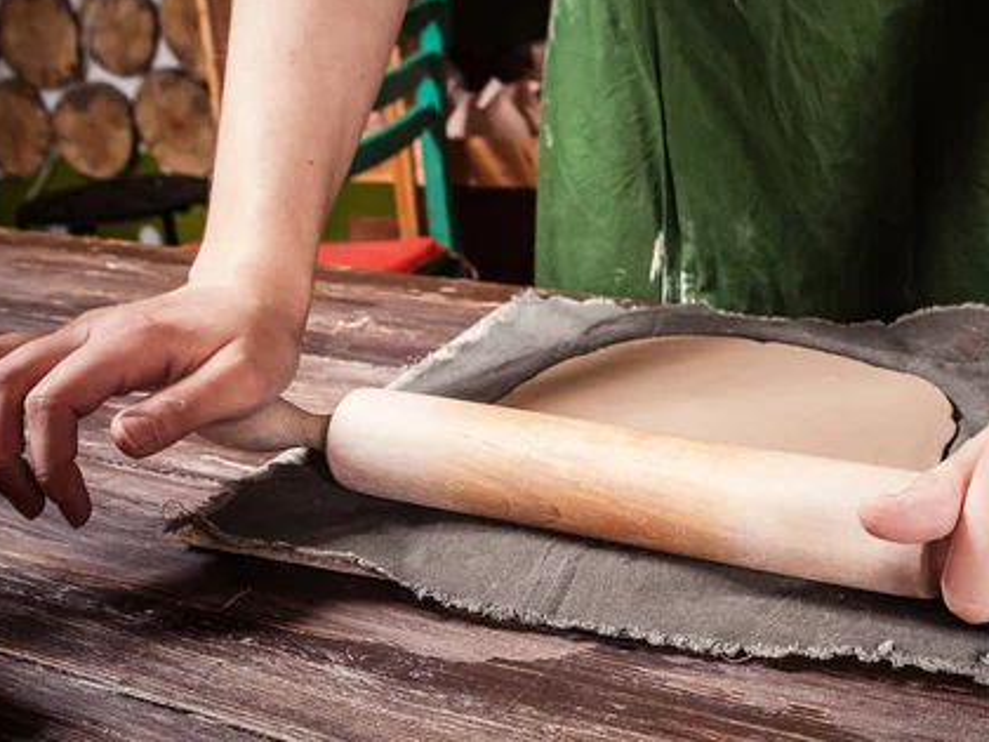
1. camera to point x=170, y=69 longer than camera to the gray cloth near x=625, y=573?
yes
2. Let me know the depth of the wooden rolling pin near x=606, y=481. Report lengths in m. Tell me briefly.
0.842 m from the camera.
3. Which is closer: point x=917, y=210, point x=672, y=552? Tell me briefly.
Point x=672, y=552 is nearer the lens.
